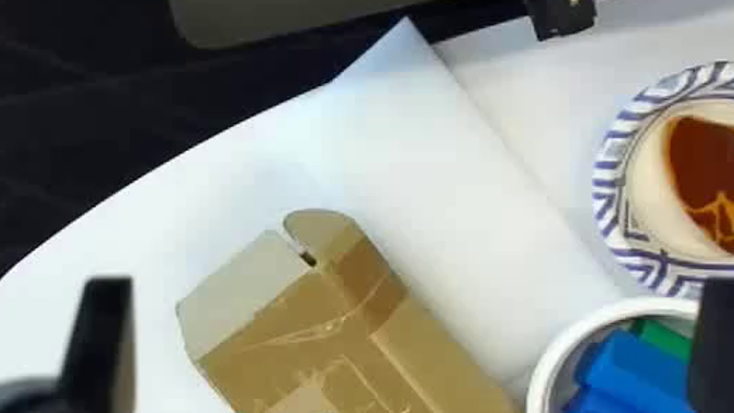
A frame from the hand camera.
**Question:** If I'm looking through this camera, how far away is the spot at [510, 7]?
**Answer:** approximately 699 millimeters

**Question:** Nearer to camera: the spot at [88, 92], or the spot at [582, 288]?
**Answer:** the spot at [582, 288]

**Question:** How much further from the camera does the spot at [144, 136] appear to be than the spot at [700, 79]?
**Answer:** approximately 791 millimeters

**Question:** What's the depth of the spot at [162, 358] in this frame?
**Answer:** approximately 731 millimeters

